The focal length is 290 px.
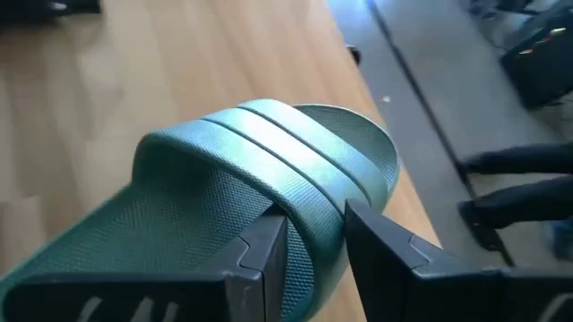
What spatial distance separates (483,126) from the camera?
5.865 feet

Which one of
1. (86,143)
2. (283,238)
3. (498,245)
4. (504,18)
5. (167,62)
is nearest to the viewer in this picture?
(283,238)

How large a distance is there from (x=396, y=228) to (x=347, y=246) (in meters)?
0.024

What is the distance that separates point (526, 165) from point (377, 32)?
1.069 metres

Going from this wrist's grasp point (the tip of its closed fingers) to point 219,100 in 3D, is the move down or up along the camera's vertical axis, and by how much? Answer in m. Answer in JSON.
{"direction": "up", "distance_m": 0.097}

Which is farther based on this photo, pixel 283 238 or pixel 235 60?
pixel 235 60

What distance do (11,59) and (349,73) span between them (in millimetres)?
420

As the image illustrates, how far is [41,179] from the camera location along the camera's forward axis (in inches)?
10.77

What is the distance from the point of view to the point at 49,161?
28.1cm

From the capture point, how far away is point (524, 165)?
130.3cm

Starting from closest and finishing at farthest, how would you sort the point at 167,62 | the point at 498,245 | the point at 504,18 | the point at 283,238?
the point at 283,238 < the point at 167,62 < the point at 498,245 < the point at 504,18

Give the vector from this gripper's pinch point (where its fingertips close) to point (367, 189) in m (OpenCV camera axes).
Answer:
(0.021, -0.008, 0.009)

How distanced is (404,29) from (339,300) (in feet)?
6.396

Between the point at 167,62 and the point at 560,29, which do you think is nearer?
the point at 167,62

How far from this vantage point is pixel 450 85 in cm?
182.0

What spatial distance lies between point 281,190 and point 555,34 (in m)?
2.517

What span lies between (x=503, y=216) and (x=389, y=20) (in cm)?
132.0

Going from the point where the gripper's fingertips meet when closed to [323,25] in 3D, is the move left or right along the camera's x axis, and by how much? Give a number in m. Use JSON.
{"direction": "right", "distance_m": 0.044}

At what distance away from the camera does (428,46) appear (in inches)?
74.23

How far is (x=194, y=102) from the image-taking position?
355 mm

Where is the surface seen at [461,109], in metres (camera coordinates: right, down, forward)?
(1.051, -0.328, 1.772)

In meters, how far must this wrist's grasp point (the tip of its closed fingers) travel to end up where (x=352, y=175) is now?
0.021

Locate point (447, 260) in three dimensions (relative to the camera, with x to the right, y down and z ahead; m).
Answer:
(0.034, 0.021, 0.062)

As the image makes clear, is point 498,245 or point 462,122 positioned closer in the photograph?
point 498,245

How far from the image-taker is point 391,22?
72.33 inches

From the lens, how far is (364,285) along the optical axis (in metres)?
0.083

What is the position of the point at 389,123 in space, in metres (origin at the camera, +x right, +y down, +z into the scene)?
(0.520, -0.204, 1.519)
